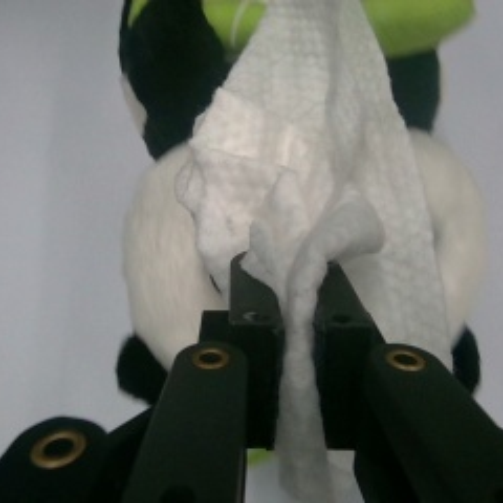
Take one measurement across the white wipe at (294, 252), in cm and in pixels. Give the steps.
Actual span: about 5.4 cm
Edge pixels: (213, 278), (425, 212)
Apparent span = sqrt((425 - 213)^2 + (278 - 212)^2) = 222 px
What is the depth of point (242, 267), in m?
0.095
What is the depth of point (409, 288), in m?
0.105
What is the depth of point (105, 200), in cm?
24.8
